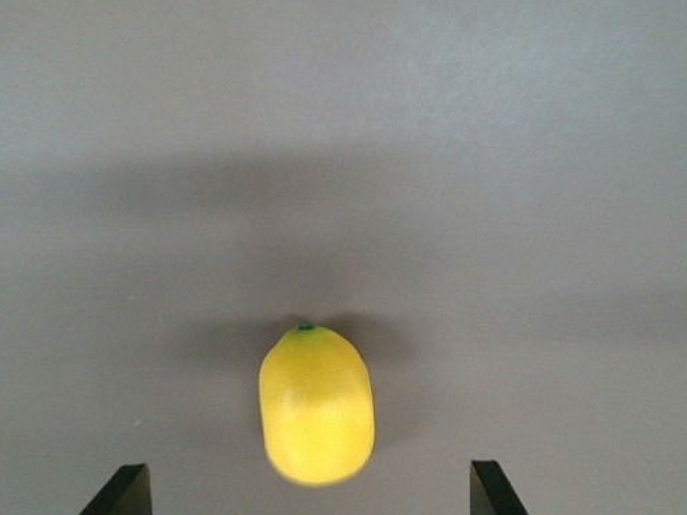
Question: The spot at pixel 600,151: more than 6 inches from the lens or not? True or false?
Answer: True

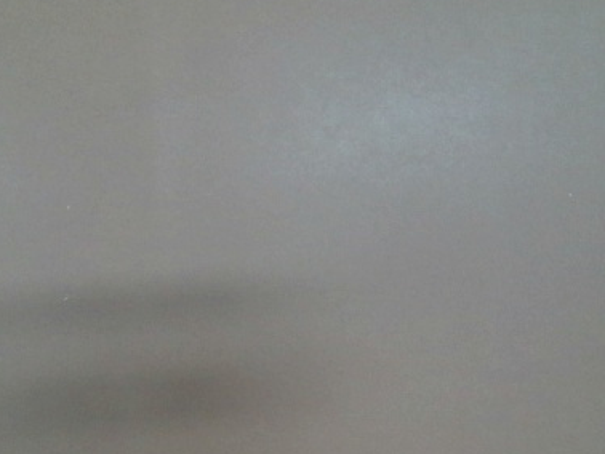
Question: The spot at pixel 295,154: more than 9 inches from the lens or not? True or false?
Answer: True

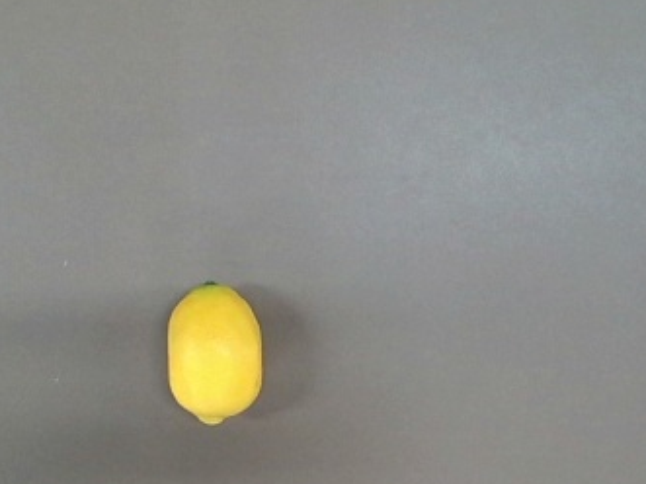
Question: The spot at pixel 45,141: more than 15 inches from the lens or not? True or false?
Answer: True

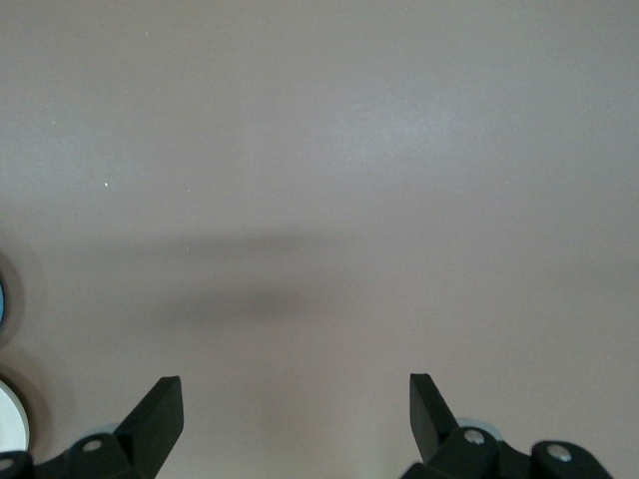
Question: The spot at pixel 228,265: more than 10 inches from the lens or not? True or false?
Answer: True

